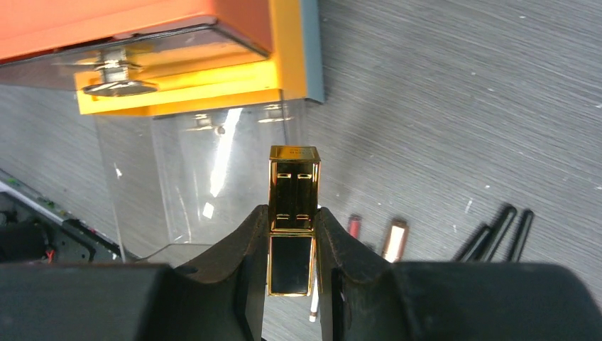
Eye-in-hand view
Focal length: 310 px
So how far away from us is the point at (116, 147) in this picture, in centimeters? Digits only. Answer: 41.2
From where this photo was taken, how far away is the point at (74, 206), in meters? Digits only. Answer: 0.452
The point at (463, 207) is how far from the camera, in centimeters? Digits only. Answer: 30.2
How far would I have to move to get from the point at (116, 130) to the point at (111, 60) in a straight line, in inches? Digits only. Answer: 11.4
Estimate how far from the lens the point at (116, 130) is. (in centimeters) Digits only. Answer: 40.8
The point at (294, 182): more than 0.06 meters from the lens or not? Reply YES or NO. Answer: YES.
